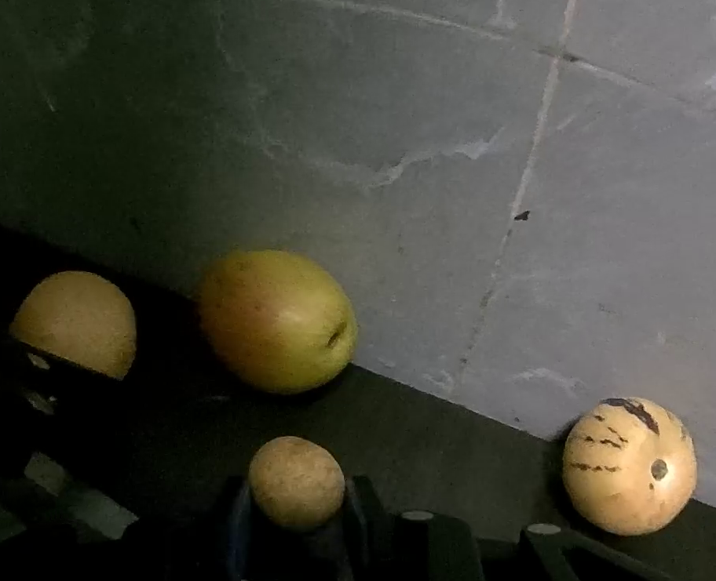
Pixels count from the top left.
(1) Quick one: depth of pixel (x=389, y=0)? Answer in a sentence.
Solution: That's 5.9 inches.
(2) Checking: how far is pixel (x=329, y=216) from my camera right now? Answer in a sentence.
Solution: It's 7.9 inches away.
(3) Quick one: depth of pixel (x=166, y=31)? Answer in a sentence.
Solution: I'd say 7.0 inches.
(4) In this photo, does pixel (x=686, y=414) lie less than 20 inches from the point the shot was taken from?
Solution: yes
(5) Is pixel (x=487, y=237) in excess of 10 inches from the lens?
Solution: no
(6) What is the true 3D distance from pixel (x=166, y=31) to pixel (x=686, y=414)? Tell me briefly.
Solution: roughly 9.3 inches
(7) what is distance of pixel (x=433, y=67) to the camera
Answer in a sentence.
Solution: Its depth is about 6.2 inches.
(8) What's the range from the camera to pixel (x=305, y=489)? Tell me briefly.
Solution: 5.5 inches.
